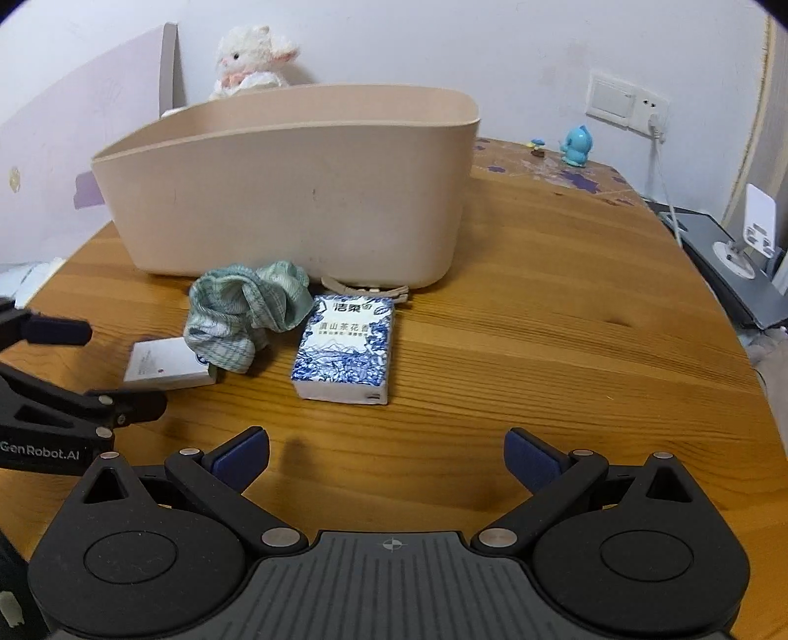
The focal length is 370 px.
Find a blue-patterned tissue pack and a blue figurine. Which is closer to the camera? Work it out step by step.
Blue-patterned tissue pack: at (343, 356), depth ≈ 18.8 cm
Blue figurine: at (578, 143), depth ≈ 48.1 cm
Depths: 18.8 < 48.1
Closer: blue-patterned tissue pack
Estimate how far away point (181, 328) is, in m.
0.232
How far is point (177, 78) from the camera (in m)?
0.524
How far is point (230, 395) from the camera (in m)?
0.196
